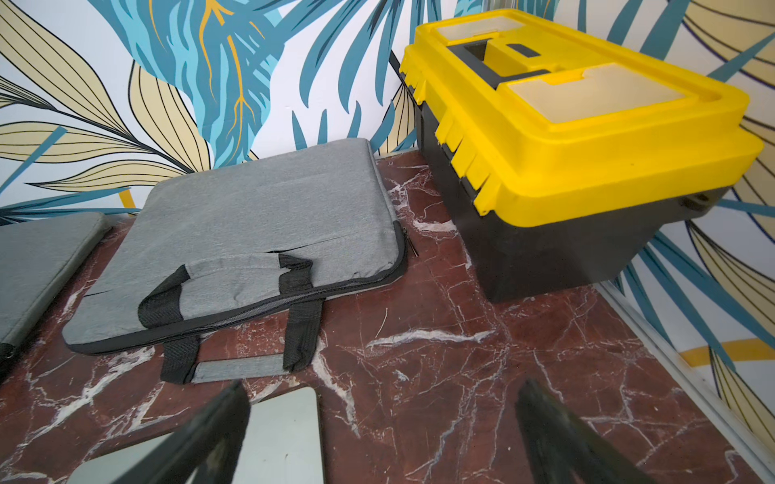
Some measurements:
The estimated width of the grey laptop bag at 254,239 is 40 cm.
